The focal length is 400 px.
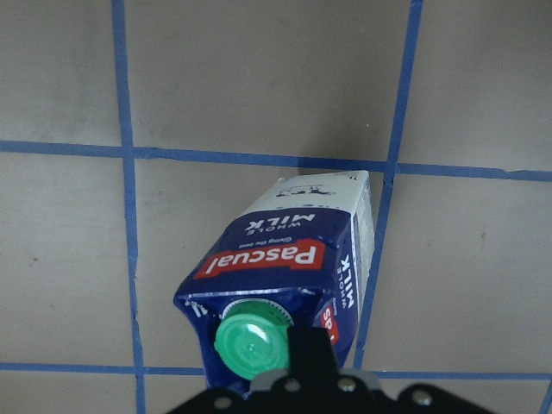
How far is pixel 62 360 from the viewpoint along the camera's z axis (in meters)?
0.424

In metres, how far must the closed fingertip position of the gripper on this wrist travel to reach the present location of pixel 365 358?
0.314

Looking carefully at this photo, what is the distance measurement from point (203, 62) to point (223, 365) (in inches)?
9.80

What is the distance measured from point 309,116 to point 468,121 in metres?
0.144

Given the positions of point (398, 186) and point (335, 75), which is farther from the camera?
point (398, 186)

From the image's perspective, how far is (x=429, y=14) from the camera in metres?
0.325

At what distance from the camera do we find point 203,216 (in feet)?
1.234

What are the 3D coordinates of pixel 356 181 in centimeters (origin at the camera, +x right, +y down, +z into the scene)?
(5.5, -1.7, 29.2)

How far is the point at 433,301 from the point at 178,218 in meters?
0.276

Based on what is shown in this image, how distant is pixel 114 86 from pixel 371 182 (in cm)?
24.0

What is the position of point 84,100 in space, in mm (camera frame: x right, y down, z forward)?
(-166, -88, 335)

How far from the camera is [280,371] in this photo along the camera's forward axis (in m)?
0.129

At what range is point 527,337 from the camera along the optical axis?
443 mm

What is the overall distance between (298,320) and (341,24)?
0.258 metres

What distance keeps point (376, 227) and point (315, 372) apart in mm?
278

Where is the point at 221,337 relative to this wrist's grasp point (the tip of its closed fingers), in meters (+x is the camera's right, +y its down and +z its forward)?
(-0.035, -0.007, -0.002)

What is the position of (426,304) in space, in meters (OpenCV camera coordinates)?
(0.154, 0.106, 0.421)

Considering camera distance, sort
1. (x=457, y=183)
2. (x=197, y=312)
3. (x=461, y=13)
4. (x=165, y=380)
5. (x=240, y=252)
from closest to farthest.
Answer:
(x=197, y=312) → (x=240, y=252) → (x=461, y=13) → (x=457, y=183) → (x=165, y=380)

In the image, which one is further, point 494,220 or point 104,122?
point 494,220

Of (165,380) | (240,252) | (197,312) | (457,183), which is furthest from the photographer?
(165,380)

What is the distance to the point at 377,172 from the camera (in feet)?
1.208

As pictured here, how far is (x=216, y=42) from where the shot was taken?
12.79 inches

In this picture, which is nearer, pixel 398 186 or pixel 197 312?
pixel 197 312

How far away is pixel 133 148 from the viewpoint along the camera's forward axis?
35.1 cm

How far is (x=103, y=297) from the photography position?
0.401 meters

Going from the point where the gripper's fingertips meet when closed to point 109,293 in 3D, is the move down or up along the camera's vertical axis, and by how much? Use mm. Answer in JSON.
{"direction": "down", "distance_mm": 30}

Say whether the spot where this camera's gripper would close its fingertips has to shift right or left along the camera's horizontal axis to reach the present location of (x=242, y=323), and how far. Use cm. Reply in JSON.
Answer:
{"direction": "left", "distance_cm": 2.5}
